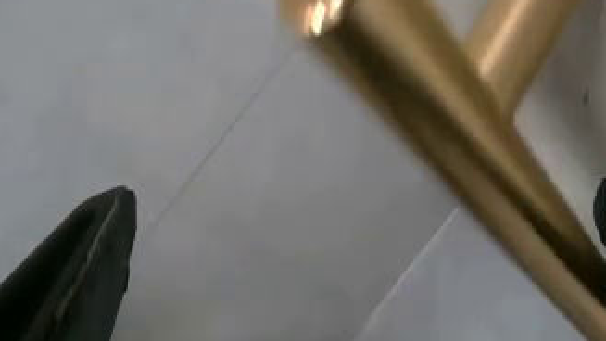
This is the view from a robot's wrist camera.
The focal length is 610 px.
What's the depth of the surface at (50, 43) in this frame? Roughly 20.2 inches.
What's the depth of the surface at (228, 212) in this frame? Roughly 26.1 inches.
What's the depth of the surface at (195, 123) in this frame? Roughly 23.7 inches.
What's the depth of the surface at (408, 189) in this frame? Roughly 30.4 inches.
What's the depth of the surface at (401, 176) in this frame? Roughly 29.7 inches.
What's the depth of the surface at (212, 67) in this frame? Roughly 23.0 inches.
